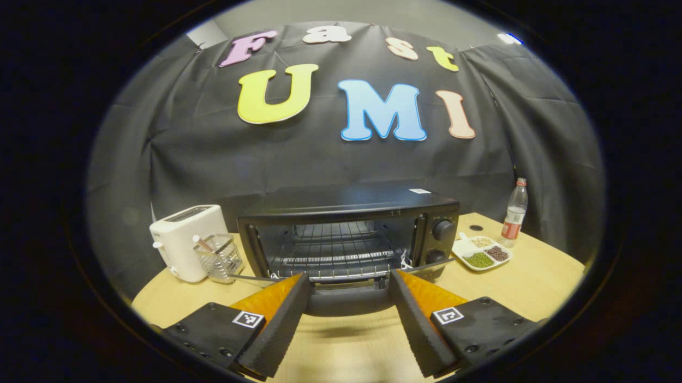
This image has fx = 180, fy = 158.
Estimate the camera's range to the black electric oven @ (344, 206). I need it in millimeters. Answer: About 252 mm from the camera.
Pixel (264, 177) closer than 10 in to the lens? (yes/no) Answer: no
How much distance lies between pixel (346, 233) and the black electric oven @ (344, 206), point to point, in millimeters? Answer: Approximately 253 mm.
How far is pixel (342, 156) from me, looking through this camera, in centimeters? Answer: Around 60.0 cm.
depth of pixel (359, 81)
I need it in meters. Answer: 0.579 m from the camera.
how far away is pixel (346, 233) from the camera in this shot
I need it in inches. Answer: It's about 18.9 in away.
